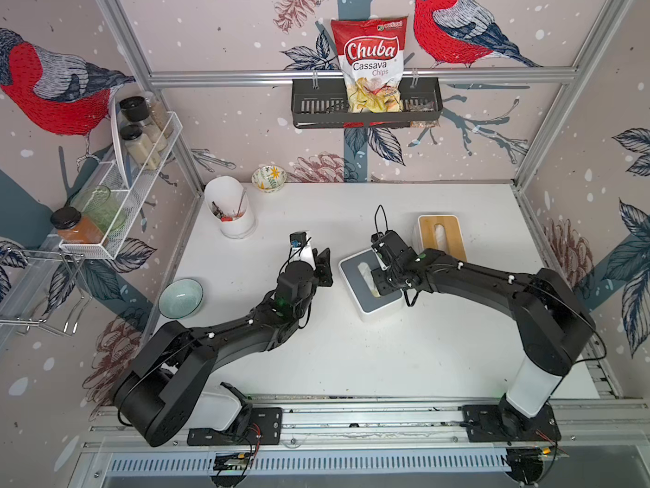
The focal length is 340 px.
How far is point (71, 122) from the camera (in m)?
0.719
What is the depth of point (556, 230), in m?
1.076
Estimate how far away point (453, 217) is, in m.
0.998
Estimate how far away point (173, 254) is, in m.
1.099
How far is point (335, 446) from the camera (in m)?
0.723
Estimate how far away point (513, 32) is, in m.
0.891
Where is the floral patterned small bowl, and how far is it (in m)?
(266, 178), 1.227 m
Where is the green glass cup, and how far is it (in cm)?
(96, 202), 71.2 cm
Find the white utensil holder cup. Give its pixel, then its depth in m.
(226, 197), 1.018 m
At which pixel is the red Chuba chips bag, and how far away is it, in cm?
(372, 48), 80.7 cm
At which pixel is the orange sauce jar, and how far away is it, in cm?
(70, 225), 59.6 cm
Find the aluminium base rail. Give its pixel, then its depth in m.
(334, 447), 0.723 m
